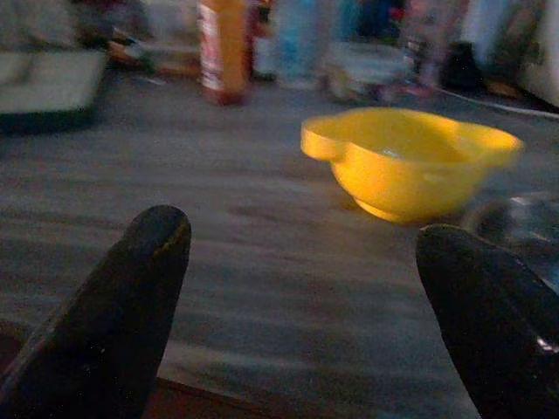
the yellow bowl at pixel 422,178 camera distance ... 197 millimetres
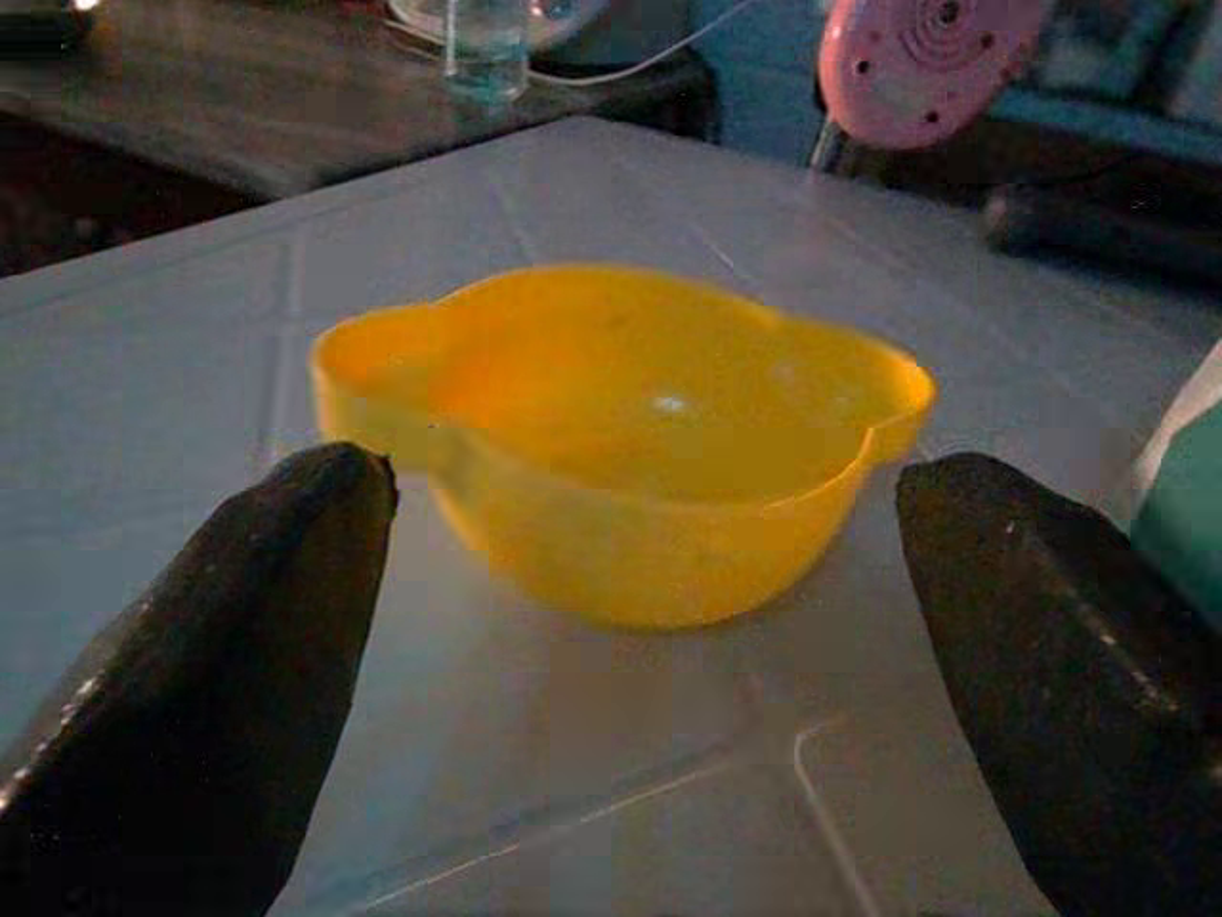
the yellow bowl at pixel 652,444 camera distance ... 226 millimetres
